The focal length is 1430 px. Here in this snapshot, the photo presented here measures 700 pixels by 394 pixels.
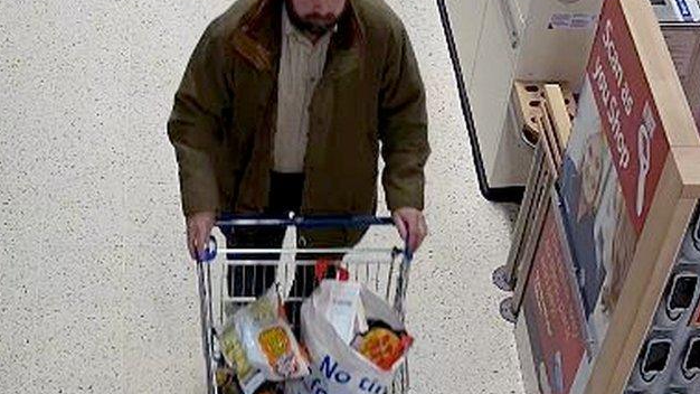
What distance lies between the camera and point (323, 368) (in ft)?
11.5

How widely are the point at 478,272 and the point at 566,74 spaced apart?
741mm

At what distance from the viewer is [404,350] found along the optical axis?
138 inches

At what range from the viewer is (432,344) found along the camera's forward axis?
4727mm

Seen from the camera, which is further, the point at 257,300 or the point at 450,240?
the point at 450,240

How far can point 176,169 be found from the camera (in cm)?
525

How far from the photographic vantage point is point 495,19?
5135 mm

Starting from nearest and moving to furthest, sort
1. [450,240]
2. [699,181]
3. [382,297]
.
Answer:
[699,181] < [382,297] < [450,240]

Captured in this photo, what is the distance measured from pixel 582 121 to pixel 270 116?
973 millimetres

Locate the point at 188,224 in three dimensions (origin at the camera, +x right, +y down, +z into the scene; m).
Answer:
(-0.41, 0.07, 3.62)

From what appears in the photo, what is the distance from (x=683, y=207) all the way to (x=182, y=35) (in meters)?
3.03

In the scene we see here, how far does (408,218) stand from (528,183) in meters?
1.09

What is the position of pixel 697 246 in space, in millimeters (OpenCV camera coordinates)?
(807, 116, 3368)

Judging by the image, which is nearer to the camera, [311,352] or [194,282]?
[311,352]

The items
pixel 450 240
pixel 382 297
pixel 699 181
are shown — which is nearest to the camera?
pixel 699 181

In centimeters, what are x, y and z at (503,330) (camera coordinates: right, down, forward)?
(51, 45, 480)

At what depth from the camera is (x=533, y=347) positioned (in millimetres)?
4583

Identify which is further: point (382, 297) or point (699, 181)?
point (382, 297)

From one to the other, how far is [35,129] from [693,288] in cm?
277

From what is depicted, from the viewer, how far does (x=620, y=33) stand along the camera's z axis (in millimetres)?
3668

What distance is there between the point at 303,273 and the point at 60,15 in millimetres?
2461

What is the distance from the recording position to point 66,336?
463 centimetres

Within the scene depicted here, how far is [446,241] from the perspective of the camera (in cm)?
508
